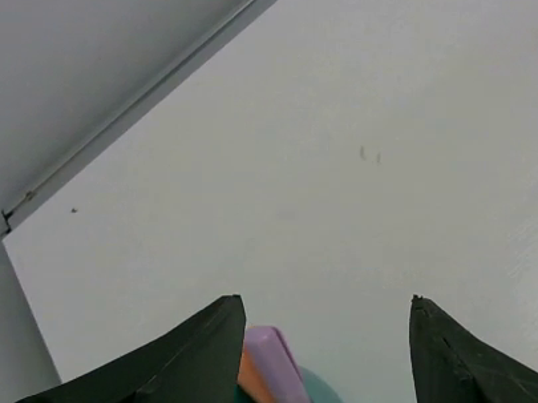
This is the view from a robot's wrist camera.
Query: From the gripper, is the lilac highlighter at pixel (288, 386) toward the left or right edge of the image? Format: JSON
Result: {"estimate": "left"}
Query: With fingertips that can travel 30 centimeters in a straight line, would the gripper manage to reach the peach highlighter at pixel (255, 382)? Format: JSON
Result: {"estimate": true}
